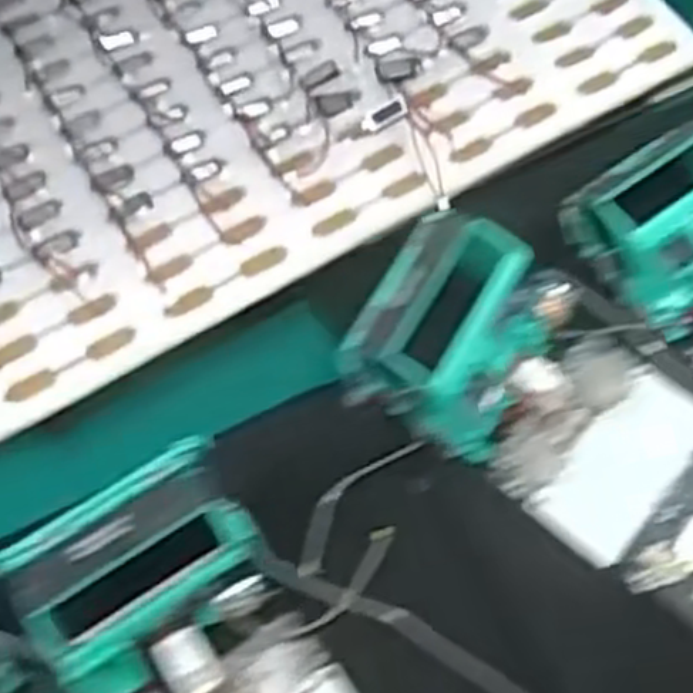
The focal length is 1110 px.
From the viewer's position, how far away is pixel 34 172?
420mm

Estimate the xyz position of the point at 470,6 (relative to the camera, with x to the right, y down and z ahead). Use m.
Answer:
(0.052, -0.143, 0.456)

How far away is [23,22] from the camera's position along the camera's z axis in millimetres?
452

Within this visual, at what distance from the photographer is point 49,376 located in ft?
1.280

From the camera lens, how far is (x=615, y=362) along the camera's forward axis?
409mm

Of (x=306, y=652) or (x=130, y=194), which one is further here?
(x=130, y=194)

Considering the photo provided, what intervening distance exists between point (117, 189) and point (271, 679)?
183mm

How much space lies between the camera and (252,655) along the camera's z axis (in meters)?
0.367

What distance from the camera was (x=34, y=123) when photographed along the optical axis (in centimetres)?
42.9

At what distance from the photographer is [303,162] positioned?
42.1 centimetres

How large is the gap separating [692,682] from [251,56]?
0.278 metres

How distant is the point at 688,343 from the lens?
0.410 meters

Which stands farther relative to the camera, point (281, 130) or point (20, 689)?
point (281, 130)

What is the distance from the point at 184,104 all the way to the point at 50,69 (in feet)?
0.196

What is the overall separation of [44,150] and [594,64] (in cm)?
22.2

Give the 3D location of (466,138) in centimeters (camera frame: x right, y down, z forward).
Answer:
(4.7, -8.2, 43.0)

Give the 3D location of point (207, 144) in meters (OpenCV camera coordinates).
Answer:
(-0.055, -0.079, 0.427)

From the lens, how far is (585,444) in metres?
0.399

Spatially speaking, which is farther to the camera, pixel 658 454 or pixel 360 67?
pixel 360 67

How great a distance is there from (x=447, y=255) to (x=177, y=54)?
14.9 centimetres

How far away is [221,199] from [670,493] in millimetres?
191
